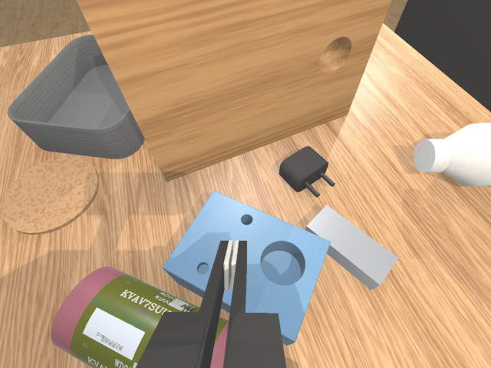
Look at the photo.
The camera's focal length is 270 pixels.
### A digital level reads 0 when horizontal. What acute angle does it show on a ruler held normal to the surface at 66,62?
~0°

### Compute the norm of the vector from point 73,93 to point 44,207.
~16.7 cm

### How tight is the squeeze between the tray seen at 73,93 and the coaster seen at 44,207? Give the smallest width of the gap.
~0.5 cm

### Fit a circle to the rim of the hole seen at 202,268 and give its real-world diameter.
~0.8 cm

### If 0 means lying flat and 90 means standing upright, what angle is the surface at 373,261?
~0°

